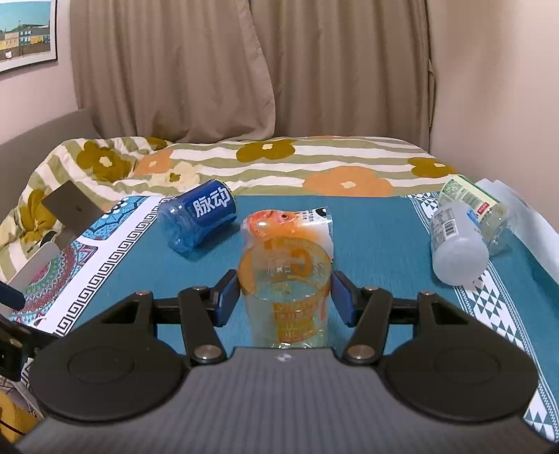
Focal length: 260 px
Is the separation between point <167, 49> and the camera under 300 cm?
yes
Distance of point <145, 299> from camera < 3.7 cm?
no
Range to point <189, 263>, in centimeters? Number only.
28.4
Is point <139, 163> out past 250 cm from the camera?
no
I'd like the distance from the camera to point <419, 228>. Measure in centimeters. Number only.
30.6
Tell me how far into the scene point <331, 60> sits, measured from the camera. Measure in centimeters. Number only.
119.5
Guess how far point <100, 208> is from the lens. Measure in centimeters. Number only.
80.2
